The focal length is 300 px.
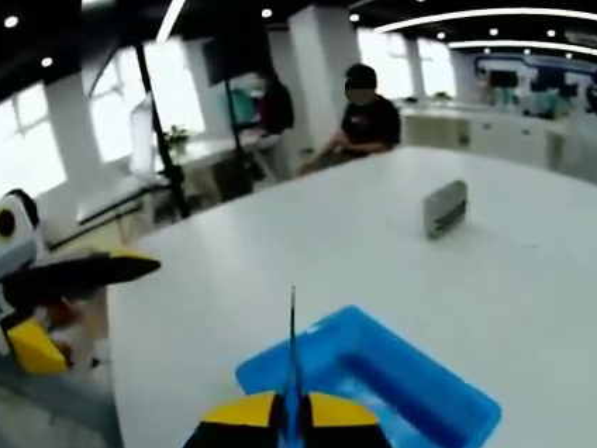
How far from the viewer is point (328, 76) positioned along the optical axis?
11.332 ft

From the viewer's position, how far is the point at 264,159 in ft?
7.70

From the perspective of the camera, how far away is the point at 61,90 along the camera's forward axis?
2634 mm

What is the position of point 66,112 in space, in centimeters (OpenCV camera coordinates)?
(-291.3, -151.0, 275.9)

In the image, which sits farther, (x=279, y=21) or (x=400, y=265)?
(x=279, y=21)

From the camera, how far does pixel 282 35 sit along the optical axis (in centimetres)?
398.7

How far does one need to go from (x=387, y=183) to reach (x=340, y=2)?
3.87 meters

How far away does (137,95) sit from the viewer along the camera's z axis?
3.21m

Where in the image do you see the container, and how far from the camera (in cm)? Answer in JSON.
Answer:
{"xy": [399, 386], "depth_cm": 21.4}

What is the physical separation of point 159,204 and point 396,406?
2.21 metres

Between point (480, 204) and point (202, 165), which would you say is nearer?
point (480, 204)

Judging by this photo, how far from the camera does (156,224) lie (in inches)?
79.85

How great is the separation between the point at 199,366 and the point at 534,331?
1.214ft

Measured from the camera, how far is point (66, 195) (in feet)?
9.86

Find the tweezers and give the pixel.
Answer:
(293, 347)

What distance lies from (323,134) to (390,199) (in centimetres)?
358.7

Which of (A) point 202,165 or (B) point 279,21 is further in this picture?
(B) point 279,21

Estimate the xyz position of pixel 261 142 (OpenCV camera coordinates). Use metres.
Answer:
(-0.279, -0.618, 2.202)

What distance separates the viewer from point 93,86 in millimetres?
753
